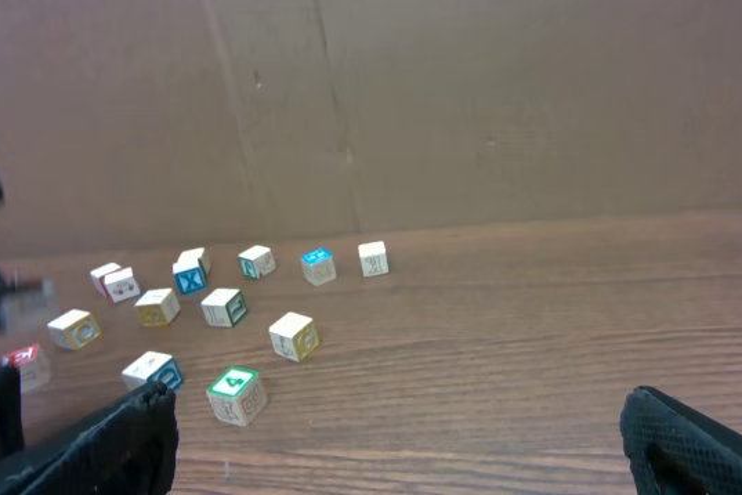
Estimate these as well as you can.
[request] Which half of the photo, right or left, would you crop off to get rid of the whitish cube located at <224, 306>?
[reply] Left
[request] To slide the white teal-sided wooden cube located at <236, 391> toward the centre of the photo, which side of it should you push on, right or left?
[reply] Left
